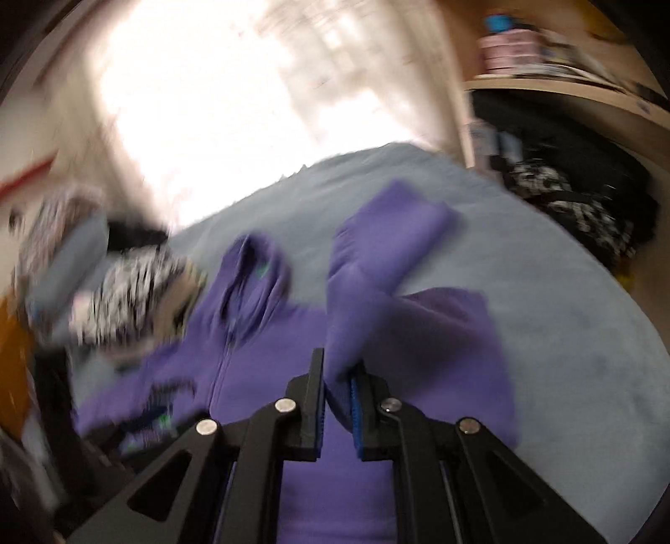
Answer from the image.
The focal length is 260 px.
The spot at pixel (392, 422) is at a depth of 68 millimetres.
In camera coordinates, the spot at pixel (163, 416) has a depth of 309 millimetres.
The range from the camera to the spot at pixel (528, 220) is 362 millimetres.
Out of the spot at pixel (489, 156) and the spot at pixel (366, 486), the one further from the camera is the spot at pixel (489, 156).
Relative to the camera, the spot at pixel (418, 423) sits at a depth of 64 millimetres.
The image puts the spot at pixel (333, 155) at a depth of 1134 millimetres.
